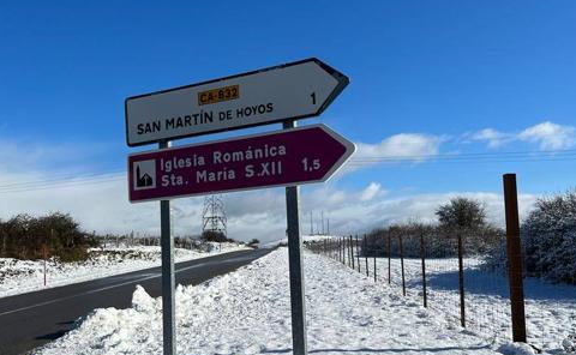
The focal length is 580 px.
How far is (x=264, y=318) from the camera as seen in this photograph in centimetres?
1057

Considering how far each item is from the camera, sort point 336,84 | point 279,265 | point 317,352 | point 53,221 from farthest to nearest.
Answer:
point 53,221 > point 279,265 > point 317,352 > point 336,84

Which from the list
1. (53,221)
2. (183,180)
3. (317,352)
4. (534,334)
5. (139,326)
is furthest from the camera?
(53,221)

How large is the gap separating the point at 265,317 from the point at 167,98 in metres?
5.75

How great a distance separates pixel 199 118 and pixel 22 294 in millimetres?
18808

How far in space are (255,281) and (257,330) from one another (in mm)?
11221

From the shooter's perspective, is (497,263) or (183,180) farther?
(497,263)

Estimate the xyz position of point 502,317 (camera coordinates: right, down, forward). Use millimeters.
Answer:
(4071, 2657, 10754)

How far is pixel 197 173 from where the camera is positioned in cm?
587

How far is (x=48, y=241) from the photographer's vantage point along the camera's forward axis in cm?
4420

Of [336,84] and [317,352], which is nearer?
[336,84]

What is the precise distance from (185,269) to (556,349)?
28.2m

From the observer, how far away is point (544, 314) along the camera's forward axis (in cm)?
1083

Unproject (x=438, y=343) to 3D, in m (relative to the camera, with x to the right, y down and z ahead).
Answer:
(1.97, 2.18, 7.45)

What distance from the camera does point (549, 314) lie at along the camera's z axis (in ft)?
35.6

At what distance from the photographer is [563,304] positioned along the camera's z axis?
12476mm

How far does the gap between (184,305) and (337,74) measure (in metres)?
9.69

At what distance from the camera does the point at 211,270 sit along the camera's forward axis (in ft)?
101

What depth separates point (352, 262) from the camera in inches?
1038

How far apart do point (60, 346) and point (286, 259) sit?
32.1 m

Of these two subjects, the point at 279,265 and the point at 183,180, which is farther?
the point at 279,265

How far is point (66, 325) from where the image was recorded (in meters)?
12.3

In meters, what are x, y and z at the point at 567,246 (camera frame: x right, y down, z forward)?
(8.39, 2.08, 16.95)
